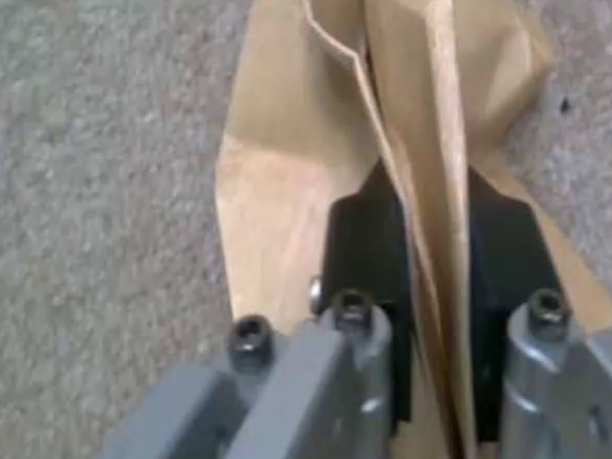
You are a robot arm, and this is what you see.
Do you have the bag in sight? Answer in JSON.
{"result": true}
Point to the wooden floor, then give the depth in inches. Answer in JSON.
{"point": null, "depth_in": null}
